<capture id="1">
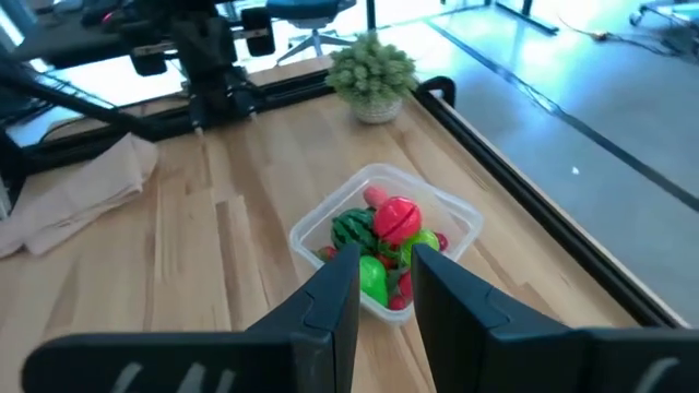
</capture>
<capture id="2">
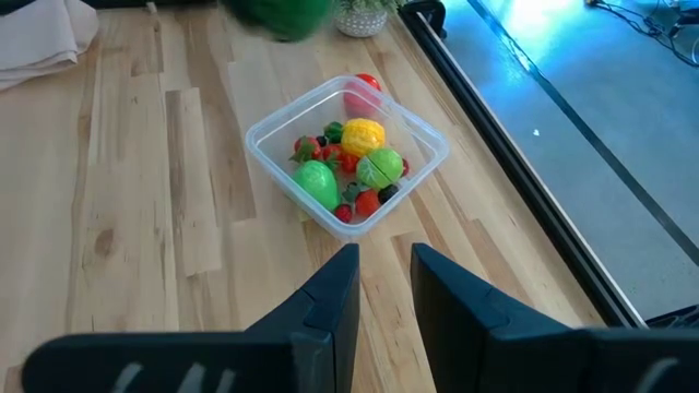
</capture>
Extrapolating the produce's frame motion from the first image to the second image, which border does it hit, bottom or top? Top.
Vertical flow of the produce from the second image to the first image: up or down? Down.
